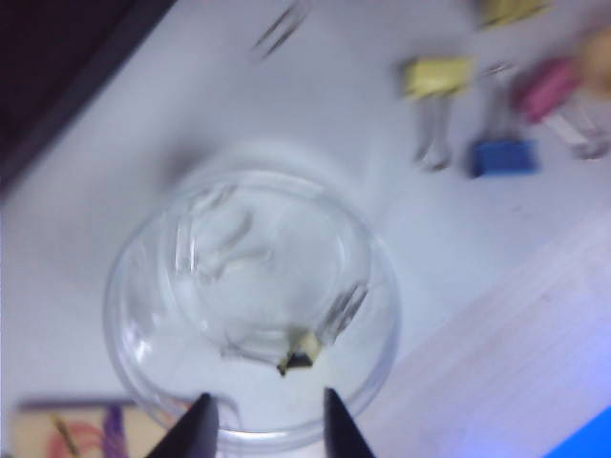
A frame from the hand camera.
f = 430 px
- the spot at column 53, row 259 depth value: 0.202 m
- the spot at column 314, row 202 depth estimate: 0.201 m
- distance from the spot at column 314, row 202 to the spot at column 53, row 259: 0.124 m
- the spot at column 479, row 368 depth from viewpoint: 0.285 m
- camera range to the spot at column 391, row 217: 0.204 m
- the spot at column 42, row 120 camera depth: 0.176 m
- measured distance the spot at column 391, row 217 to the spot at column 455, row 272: 0.042 m
